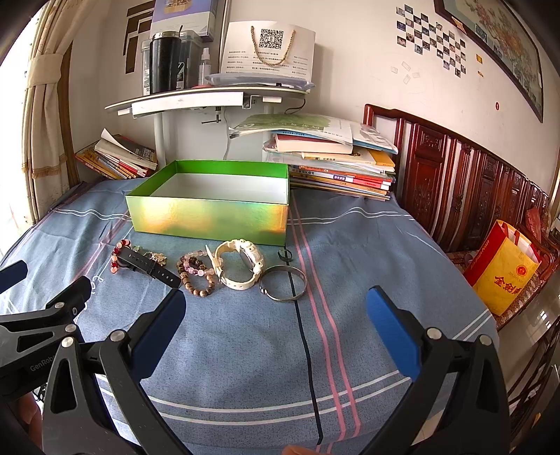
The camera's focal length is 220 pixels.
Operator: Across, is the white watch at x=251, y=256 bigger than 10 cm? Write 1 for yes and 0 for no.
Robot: 0
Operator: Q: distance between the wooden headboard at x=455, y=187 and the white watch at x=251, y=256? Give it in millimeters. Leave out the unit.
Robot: 999
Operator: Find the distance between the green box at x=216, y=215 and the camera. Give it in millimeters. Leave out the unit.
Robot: 307
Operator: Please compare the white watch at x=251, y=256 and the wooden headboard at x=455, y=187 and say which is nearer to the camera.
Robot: white watch
